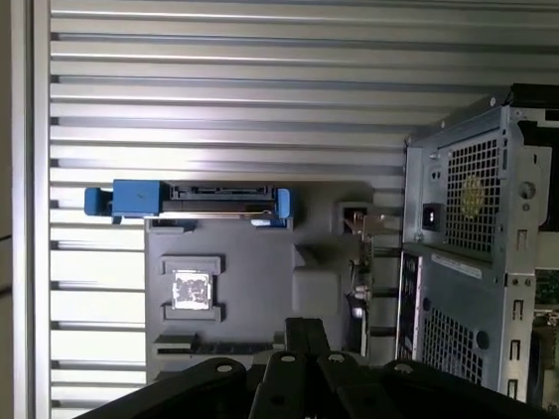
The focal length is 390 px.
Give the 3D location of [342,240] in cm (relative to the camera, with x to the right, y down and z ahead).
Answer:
(5.9, 3.0, 37.1)

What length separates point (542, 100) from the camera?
212 mm

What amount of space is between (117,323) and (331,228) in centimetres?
22.6

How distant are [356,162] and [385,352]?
0.620 ft

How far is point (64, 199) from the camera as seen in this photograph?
374mm

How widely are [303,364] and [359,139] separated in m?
0.294

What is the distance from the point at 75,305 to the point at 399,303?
12.28 inches

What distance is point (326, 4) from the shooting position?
375mm

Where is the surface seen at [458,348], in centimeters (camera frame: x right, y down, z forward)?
(11.8, 9.1, 25.5)

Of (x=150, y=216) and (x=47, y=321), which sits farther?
(x=47, y=321)

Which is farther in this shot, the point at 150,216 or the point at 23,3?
the point at 23,3

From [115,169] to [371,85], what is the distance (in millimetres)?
257

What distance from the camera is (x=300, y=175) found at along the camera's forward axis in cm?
37.7

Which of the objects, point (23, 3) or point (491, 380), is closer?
point (491, 380)

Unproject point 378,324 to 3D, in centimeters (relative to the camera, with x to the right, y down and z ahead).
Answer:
(9.7, 11.3, 38.1)

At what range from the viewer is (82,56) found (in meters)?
0.373

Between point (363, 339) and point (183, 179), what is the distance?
0.711 feet

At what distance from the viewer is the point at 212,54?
1.228 feet

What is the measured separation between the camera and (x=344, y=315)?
34.0cm

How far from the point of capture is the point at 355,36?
1.234ft

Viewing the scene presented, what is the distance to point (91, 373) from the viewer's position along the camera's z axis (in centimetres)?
37.6
